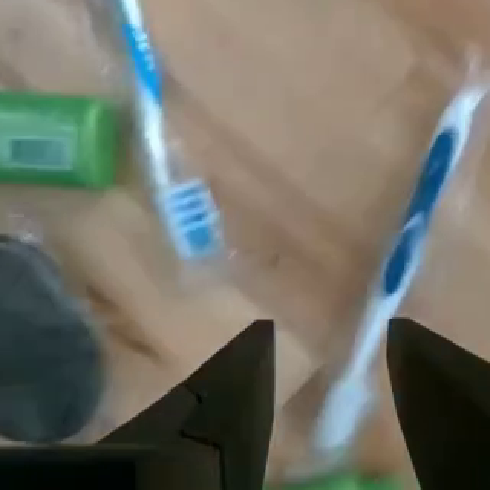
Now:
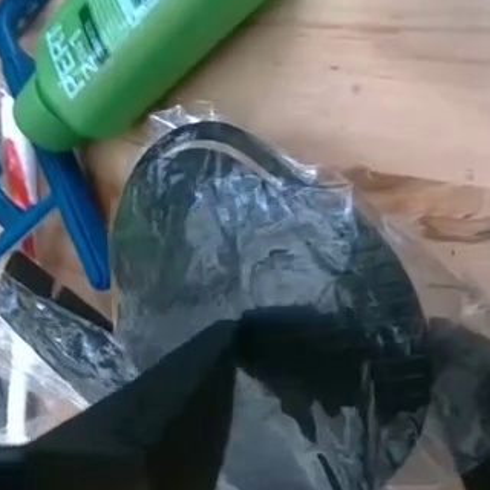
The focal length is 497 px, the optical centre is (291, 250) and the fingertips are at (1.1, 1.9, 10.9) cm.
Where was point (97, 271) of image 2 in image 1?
out of view
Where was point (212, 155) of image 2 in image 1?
[32, 266]
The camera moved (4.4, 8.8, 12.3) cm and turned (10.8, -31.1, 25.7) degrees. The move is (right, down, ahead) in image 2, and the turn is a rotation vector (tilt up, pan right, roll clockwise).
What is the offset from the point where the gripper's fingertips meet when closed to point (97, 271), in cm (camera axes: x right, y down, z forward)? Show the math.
Same point in image 1: out of view, so can't triangulate
Estimated depth ≈ 16.1 cm
Right of the camera = (x - centre x) · depth / focal length = (97 - 291) · 16.1 / 497 = -6.3 cm
Down from the camera = (y - centre y) · depth / focal length = (271 - 250) · 16.1 / 497 = 0.7 cm
From the fingertips = (right, down, depth) - fingertips = (-6.3, 0.7, 16.1) - (1.1, 1.9, 10.9) = (-7.4, -1.2, 5.2) cm
Would closing now pinch that exact spot? no
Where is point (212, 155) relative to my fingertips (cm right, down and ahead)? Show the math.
Same point in image 1: (32, 266)
Lens distortion: small
With the camera's turn undone = (32, 266) rotated by (-10.8, 31.1, -25.7) degrees = (361, 400)
Disparity in y = 400 - 155 = 245 px
Pixels from centre = 400 - 250 = 150 px
Depth = (focal length · move down - pixels from centre · move ahead) / disparity = (497 · 8.8 - 150 · 12.3) / 245 = (4373.6 - 1845) / 245 = 2528.6 / 245 = 10.3 cm
Right of the camera = (x - centre x) · depth / focal length = (212 - 291) · 10.3 / 497 = -1.6 cm
Down from the camera = (y - centre y) · depth / focal length = (155 - 250) · 10.3 / 497 = -2.0 cm
From the fingertips = (right, down, depth) - fingertips = (-1.6, -2.0, 10.3) - (1.1, 1.9, 10.9) = (-2.7, -3.9, -0.6) cm
Would closing now pinch that exact spot? no
